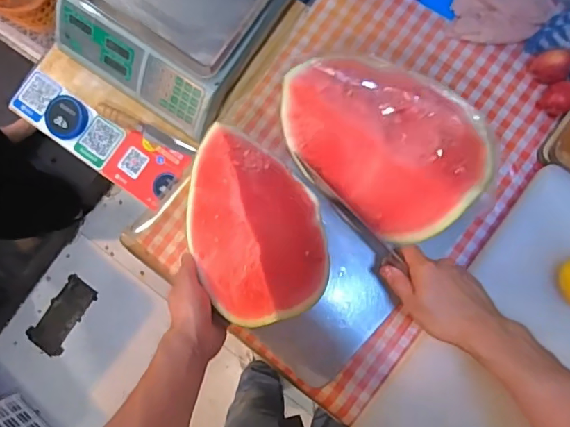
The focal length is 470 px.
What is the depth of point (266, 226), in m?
0.507
